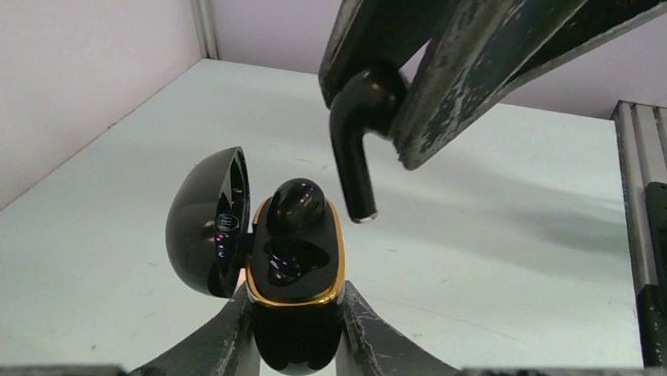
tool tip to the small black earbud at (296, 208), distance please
About 0.049 m straight-line.

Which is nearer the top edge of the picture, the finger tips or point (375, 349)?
The finger tips are nearer the top of the picture than point (375, 349).

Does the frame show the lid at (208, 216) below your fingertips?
No.

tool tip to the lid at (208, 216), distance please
About 0.062 m straight-line.

